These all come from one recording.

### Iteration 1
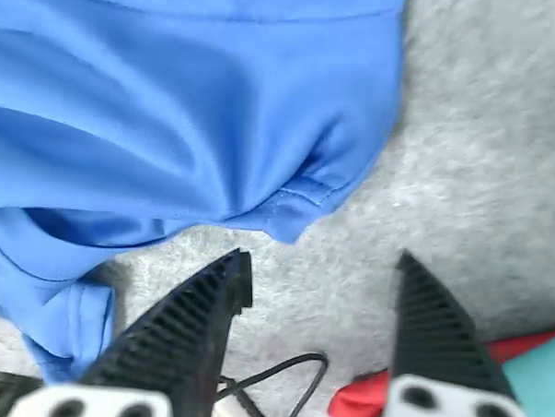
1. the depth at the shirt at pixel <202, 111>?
~14.5 centimetres
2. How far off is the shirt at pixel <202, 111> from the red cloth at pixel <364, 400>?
~17.4 centimetres
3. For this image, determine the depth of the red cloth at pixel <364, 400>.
~22.6 centimetres
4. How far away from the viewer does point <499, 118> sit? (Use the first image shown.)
~14.5 centimetres

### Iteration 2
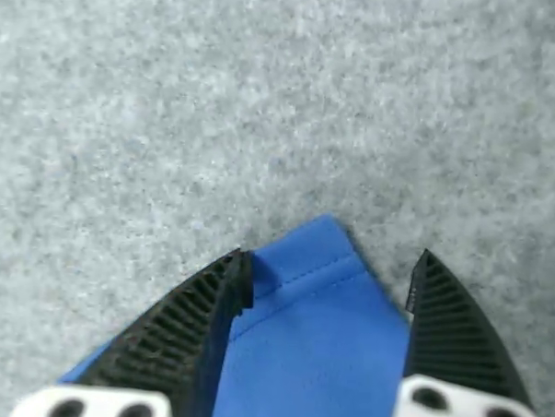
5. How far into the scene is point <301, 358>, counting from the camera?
~12.1 centimetres
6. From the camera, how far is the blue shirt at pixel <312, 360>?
~12.1 centimetres
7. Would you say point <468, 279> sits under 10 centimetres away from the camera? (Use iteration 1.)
No
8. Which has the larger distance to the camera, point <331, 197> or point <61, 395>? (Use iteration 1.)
Point <331, 197>

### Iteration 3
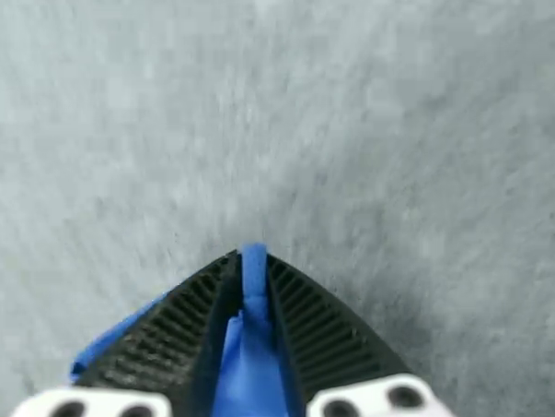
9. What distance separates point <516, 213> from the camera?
~18.3 centimetres
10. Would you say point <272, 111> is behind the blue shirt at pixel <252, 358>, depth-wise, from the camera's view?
Yes
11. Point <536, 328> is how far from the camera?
~18.4 centimetres
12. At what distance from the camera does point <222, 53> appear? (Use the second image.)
~11.5 centimetres
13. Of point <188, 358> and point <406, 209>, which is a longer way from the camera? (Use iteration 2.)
Point <406, 209>
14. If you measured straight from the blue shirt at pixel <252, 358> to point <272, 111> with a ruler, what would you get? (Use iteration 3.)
~11.3 centimetres
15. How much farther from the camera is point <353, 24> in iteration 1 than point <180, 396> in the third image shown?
5.4 centimetres
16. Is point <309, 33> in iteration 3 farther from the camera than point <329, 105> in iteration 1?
Yes
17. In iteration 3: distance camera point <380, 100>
~18.7 centimetres
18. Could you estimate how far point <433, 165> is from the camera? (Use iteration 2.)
~11.5 centimetres
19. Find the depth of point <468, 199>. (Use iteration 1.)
~16.7 centimetres
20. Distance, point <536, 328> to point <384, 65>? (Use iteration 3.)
~13.4 centimetres
